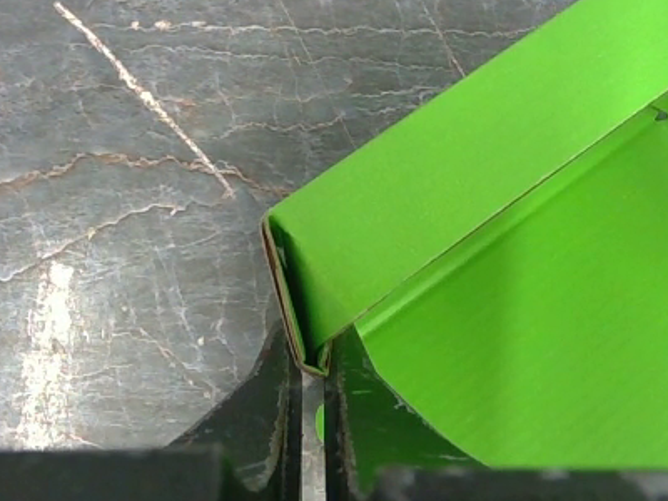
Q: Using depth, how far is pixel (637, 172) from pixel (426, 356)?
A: 0.085 m.
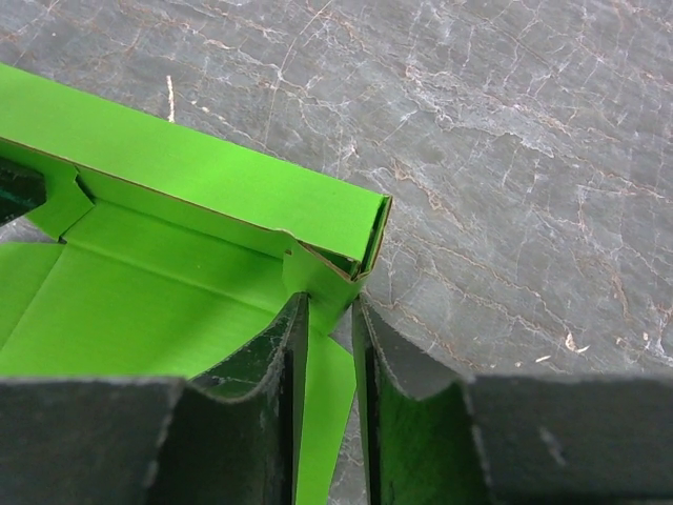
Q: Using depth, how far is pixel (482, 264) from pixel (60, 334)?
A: 0.189 m.
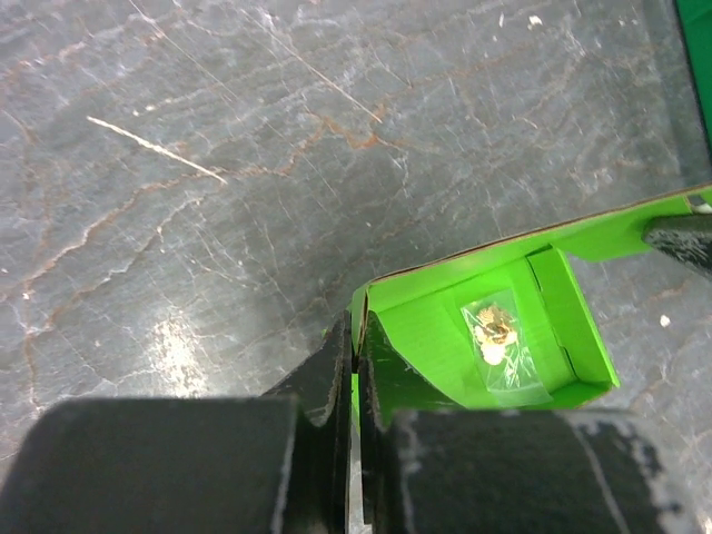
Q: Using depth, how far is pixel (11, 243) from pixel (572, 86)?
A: 0.314 m.
